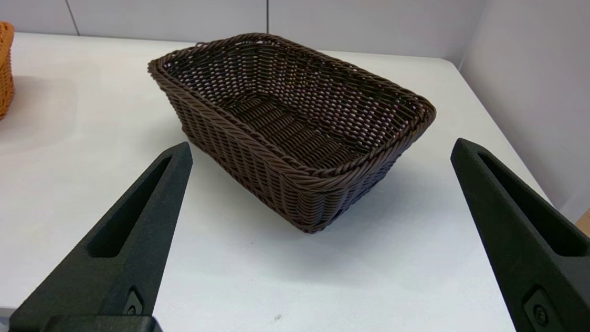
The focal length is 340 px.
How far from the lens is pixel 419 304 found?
0.321m

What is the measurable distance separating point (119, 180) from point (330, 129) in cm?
30.2

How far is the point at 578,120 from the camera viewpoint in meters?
0.475

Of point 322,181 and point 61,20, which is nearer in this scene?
point 322,181

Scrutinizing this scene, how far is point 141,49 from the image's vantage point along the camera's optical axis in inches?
27.03

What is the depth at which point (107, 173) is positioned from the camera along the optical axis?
40.0cm

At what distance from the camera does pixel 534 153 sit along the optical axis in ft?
1.788

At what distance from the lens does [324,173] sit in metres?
0.302

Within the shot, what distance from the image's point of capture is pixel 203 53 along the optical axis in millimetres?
488

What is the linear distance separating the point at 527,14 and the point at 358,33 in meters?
0.299

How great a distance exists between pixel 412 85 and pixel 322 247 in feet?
1.498

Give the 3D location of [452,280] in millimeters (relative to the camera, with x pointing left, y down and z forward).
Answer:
(-160, 116, 348)

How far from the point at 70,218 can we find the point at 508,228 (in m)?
0.392

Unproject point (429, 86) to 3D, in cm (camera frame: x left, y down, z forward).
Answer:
(-26.5, -15.7, 69.1)

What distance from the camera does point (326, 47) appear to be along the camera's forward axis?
762mm

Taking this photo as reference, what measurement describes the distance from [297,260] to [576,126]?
42.6 centimetres

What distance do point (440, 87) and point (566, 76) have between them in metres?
0.222

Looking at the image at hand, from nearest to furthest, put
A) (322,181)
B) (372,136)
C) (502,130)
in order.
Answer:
1. (322,181)
2. (372,136)
3. (502,130)

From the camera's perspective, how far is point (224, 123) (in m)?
0.340

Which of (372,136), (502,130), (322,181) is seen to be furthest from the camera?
(502,130)

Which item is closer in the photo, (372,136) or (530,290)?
(530,290)

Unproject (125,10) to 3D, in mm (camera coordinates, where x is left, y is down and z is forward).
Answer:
(366, -338, 687)

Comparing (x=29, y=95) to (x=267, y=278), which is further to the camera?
(x=29, y=95)
